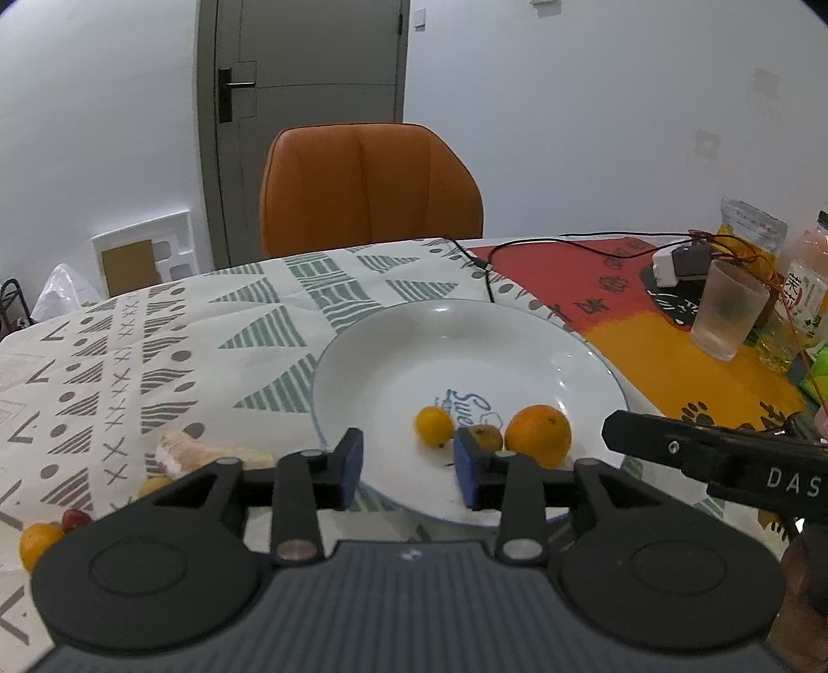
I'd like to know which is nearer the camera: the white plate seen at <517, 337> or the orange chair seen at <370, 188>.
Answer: white plate
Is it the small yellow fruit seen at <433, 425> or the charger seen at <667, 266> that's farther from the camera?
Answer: charger
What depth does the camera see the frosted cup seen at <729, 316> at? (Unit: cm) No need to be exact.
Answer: 33
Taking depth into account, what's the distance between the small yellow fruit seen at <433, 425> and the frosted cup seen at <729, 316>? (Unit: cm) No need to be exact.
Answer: 38
